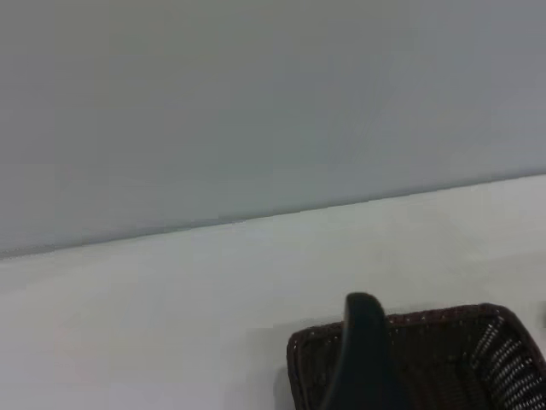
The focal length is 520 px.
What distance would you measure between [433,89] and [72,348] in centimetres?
58.2

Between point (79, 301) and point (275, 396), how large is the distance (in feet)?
0.977

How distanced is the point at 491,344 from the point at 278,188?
1.196ft

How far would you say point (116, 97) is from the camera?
1.989 feet

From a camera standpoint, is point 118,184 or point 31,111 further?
point 118,184

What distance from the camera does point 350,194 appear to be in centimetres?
86.0

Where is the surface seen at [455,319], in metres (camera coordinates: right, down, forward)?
(0.216, 0.134, 0.646)

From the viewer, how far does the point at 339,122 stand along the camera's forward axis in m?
0.716

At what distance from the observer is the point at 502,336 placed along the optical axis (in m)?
0.652

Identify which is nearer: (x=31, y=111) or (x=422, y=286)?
(x=31, y=111)

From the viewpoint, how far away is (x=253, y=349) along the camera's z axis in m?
0.694

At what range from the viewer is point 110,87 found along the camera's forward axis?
59.4cm

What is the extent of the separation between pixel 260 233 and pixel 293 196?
79 millimetres

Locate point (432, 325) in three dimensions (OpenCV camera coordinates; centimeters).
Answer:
(18.8, 13.9, 64.2)

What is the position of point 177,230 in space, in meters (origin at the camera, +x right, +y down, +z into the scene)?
(-0.160, 0.030, 0.827)

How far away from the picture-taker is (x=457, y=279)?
0.798 metres

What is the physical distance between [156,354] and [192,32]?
0.399 m

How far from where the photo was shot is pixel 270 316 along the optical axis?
729mm

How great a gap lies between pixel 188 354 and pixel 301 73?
1.261ft

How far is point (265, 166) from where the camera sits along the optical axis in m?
0.757
